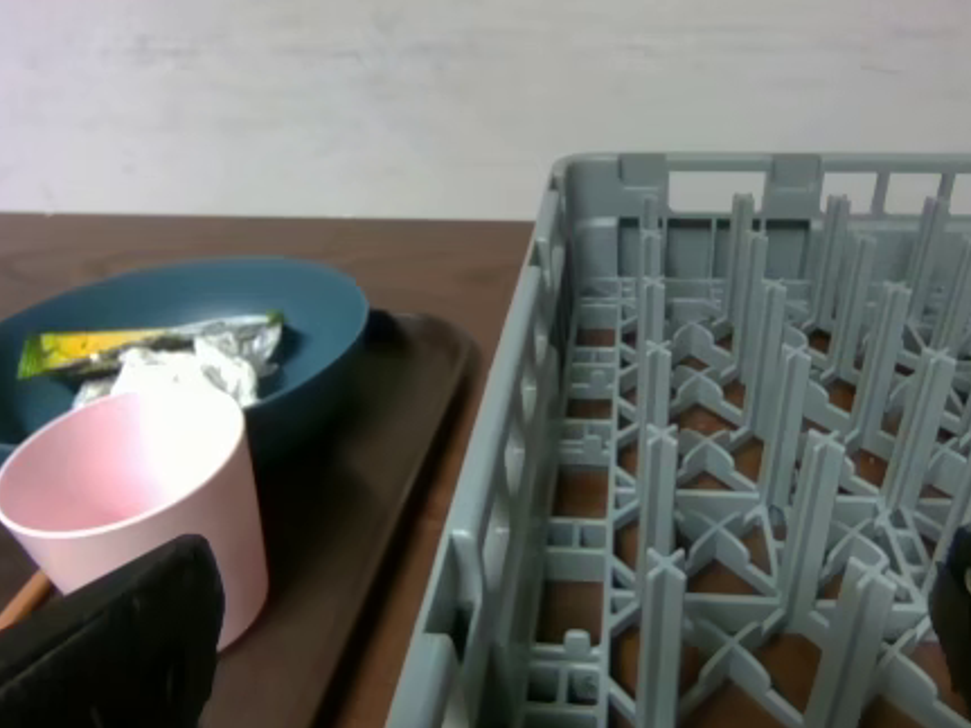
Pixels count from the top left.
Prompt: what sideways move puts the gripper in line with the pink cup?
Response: It's 16.7 cm to the left.

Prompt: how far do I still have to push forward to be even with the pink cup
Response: Close to 15.5 cm.

